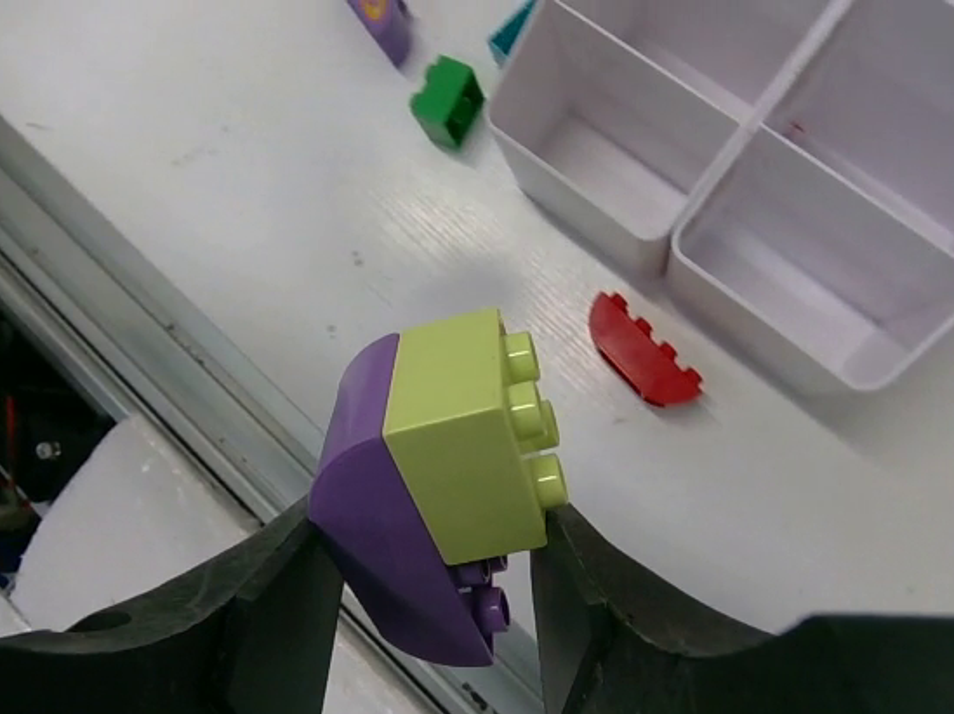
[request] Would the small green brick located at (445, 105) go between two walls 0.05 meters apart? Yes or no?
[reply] yes
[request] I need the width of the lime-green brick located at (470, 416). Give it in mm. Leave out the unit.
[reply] 27
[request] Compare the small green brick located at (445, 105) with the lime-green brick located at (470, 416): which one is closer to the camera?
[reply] lime-green brick
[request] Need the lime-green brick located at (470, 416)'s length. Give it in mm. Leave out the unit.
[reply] 43
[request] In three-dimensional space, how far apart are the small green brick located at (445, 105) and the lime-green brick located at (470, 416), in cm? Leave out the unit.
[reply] 27.4
